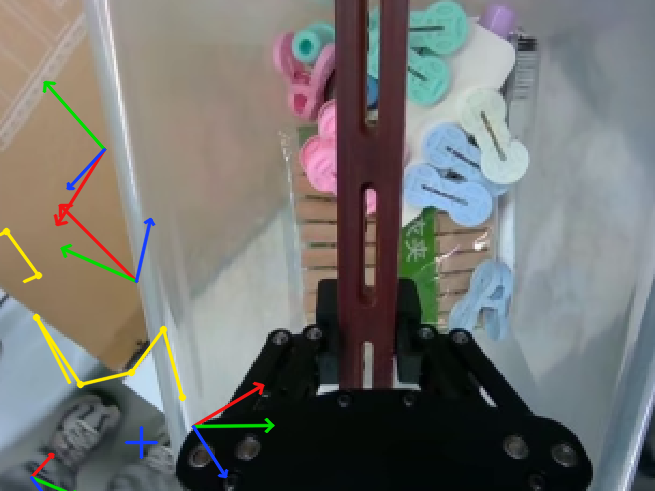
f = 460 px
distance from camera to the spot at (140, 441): 1.170 metres
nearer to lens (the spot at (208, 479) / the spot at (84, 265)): the spot at (208, 479)
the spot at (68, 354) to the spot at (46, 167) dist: 0.481 metres
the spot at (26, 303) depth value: 0.484 metres
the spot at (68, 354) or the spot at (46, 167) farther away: the spot at (68, 354)
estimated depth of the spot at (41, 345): 0.744 metres
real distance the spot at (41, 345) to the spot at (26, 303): 0.317 metres
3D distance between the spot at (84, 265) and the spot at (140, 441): 0.883 metres
